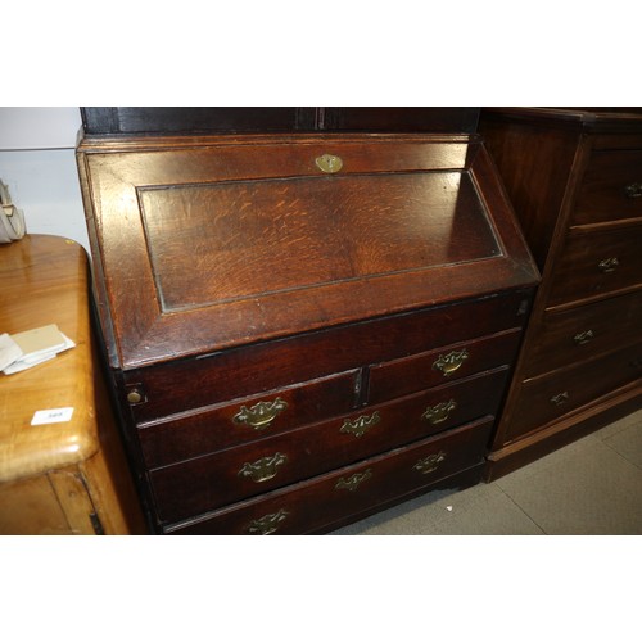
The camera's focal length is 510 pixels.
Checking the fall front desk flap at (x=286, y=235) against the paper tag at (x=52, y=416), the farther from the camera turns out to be the fall front desk flap.
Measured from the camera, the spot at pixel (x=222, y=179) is 106 cm away.
